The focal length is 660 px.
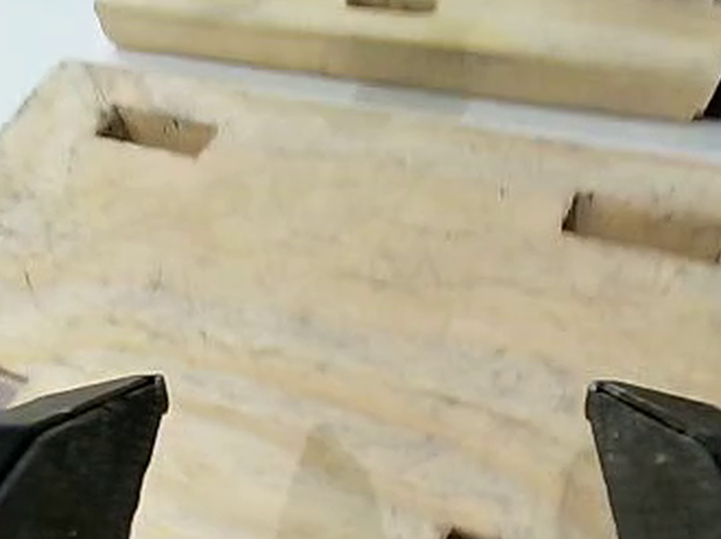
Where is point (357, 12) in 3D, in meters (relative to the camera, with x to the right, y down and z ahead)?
(-0.001, -0.085, 0.239)

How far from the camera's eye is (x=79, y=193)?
0.627 ft

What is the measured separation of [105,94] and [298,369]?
0.122 meters

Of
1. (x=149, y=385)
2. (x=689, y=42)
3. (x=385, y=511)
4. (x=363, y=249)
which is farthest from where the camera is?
(x=689, y=42)

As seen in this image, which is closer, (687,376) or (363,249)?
(687,376)

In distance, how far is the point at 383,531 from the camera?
0.394ft

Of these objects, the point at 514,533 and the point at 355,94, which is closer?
the point at 514,533

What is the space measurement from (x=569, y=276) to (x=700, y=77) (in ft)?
0.326

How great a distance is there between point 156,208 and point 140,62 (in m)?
0.111

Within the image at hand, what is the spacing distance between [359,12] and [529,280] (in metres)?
0.130

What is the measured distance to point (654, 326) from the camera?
0.139 metres

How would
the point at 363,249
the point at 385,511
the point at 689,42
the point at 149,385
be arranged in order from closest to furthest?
the point at 149,385 → the point at 385,511 → the point at 363,249 → the point at 689,42

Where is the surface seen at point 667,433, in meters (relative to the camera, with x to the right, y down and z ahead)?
(0.035, 0.019, 0.072)

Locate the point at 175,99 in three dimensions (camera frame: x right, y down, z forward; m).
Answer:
(-0.055, -0.050, 0.211)

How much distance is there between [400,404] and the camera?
0.446ft

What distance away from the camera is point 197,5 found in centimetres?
25.1

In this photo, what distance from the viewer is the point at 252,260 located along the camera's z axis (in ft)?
0.548

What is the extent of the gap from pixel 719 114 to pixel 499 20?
7.6 centimetres

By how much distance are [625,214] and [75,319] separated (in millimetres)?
136

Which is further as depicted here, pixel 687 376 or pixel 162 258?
pixel 162 258

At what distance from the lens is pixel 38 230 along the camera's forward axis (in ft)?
0.603

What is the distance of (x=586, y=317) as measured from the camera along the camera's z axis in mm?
143

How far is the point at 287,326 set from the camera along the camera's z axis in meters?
0.153
